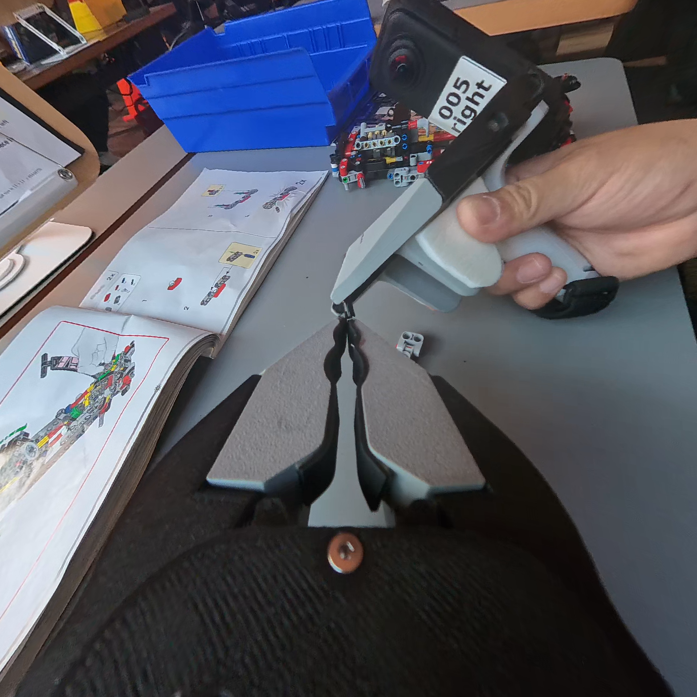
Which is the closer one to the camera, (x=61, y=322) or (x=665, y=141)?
(x=665, y=141)

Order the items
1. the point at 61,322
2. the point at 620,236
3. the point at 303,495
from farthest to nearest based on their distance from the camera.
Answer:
the point at 61,322
the point at 620,236
the point at 303,495

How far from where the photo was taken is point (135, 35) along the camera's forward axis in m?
1.44

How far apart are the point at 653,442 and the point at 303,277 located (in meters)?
0.26

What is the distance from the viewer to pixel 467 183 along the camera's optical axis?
131 mm

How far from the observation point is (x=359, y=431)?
0.253 feet

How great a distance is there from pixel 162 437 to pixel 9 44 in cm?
226.0

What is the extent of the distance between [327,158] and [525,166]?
30.2 cm

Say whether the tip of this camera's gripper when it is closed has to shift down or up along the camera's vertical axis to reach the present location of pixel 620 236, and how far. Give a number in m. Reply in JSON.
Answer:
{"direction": "up", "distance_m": 0.044}

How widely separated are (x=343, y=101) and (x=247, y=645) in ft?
1.62

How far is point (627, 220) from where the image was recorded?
138 mm

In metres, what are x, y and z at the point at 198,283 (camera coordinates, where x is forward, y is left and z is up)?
(0.281, 0.144, 0.063)

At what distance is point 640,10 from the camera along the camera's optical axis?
610 millimetres

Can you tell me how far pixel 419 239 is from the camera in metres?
0.13

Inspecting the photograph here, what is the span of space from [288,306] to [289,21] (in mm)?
510

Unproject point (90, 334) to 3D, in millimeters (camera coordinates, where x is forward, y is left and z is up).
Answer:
(258, 227, 13)

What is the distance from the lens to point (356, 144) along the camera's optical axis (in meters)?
0.31

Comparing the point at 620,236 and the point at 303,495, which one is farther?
the point at 620,236

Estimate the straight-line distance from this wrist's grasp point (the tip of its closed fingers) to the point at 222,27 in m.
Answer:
0.74

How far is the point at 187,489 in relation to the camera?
0.06 meters

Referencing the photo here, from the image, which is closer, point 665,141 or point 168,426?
point 665,141

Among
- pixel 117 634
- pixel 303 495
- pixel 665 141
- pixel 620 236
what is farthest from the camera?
pixel 620 236

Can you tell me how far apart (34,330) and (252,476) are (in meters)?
0.34

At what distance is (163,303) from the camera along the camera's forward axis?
0.28 meters

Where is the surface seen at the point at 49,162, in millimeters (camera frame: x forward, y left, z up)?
(322, 329, 205)

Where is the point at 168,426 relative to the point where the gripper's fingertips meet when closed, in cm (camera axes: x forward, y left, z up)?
(6.1, 13.1, -7.2)

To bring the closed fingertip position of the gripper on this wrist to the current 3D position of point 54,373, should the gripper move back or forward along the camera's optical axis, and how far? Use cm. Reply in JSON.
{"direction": "forward", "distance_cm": 9.2}
